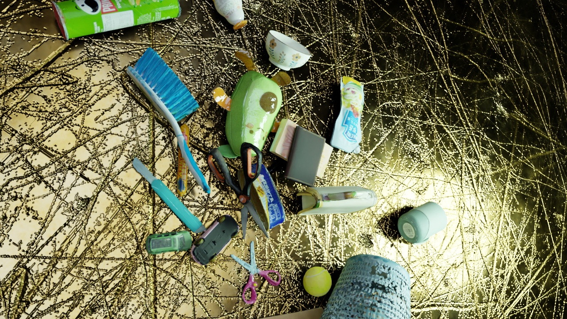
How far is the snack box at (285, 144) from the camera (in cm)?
95.5
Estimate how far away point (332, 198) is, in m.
0.888
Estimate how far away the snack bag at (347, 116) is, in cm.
103.9
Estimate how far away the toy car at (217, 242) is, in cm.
85.7
